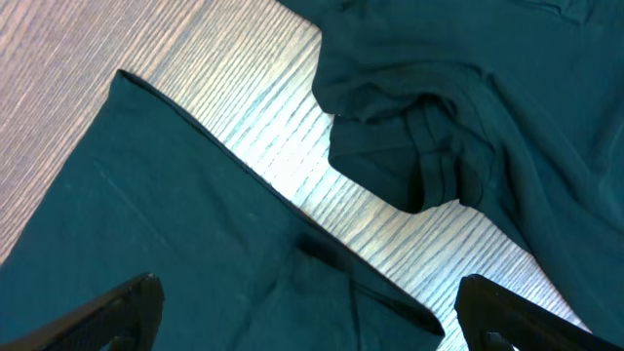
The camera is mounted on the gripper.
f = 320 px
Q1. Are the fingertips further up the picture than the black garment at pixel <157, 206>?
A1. no

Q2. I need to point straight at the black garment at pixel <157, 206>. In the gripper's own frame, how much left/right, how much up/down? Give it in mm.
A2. 128 mm left; 62 mm down

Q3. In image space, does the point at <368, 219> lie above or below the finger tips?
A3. above

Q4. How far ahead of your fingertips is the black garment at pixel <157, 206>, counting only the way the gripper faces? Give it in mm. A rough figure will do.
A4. 155 mm

